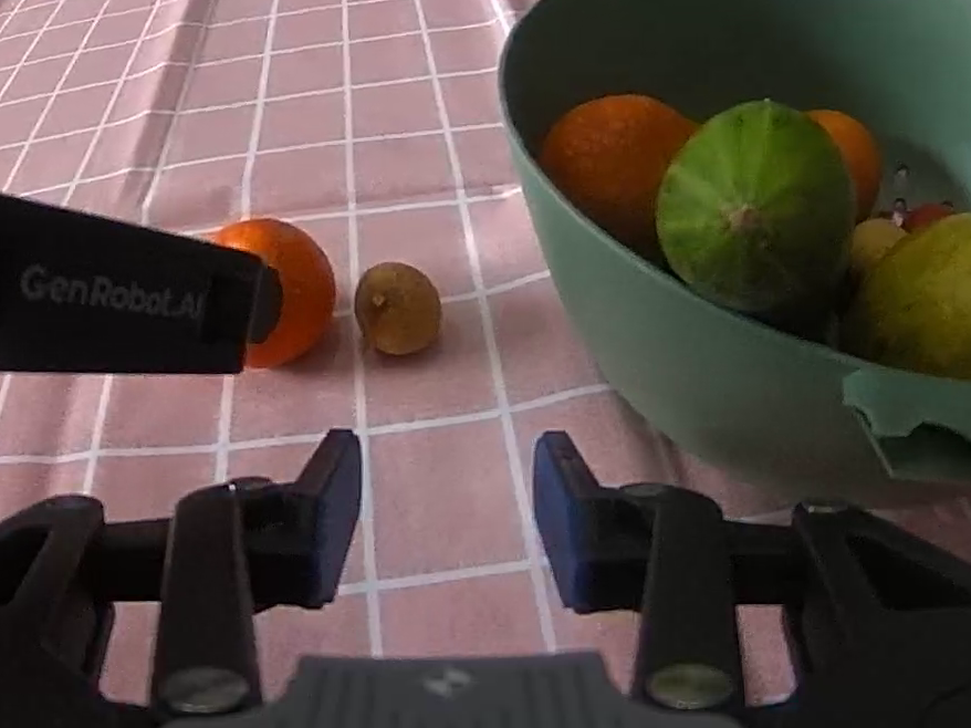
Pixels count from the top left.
Query: To set a sponge in the same half of the image as the green fruit at pixel column 753, row 214, should the robot put it in the right or left half?
1. right
2. left
Result: 1
Query: In a left-right mirrored copy of the photo, which side of the small brown fruit at pixel column 397, row 309 is the green fruit at pixel column 753, row 214 on, right or left?
1. right
2. left
Result: 2
Query: Is it correct to say that the green fruit at pixel column 753, row 214 sits nearer to the camera than the small brown fruit at pixel column 397, row 309?
1. no
2. yes
Result: 2
